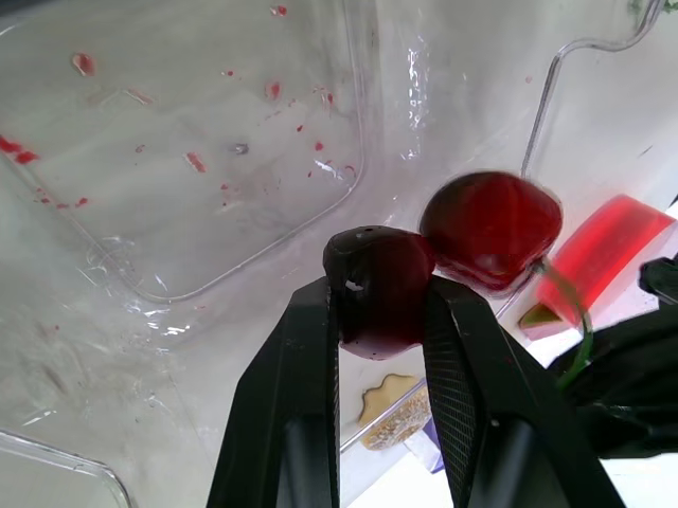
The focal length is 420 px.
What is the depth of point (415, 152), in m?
0.19
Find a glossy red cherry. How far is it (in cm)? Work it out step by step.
Pixel: (491, 222)
Edge pixels: (435, 194), (538, 260)
Size in pixels = √((538 - 435)² + (260 - 194)²) = 122 px
Physical size ≈ 2.8 cm
Distance from the camera = focal length · physical size / size in pixels = 420 · 2.8 / 122 = 9.6 cm
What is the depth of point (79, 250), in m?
0.12
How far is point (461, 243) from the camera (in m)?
0.09
